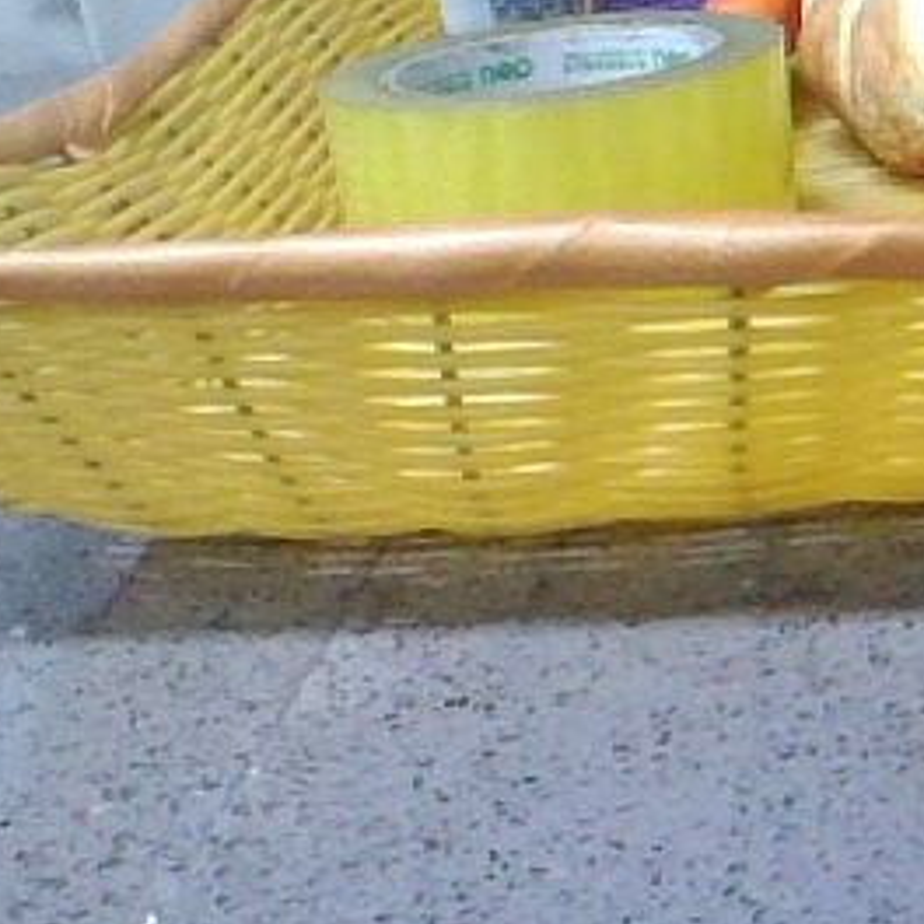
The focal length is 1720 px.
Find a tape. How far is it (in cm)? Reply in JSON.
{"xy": [600, 110], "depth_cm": 36.8}
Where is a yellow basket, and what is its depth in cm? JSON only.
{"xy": [103, 295], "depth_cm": 26.1}
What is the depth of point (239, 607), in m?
0.32
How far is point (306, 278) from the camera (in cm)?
25.7
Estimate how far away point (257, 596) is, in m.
0.32
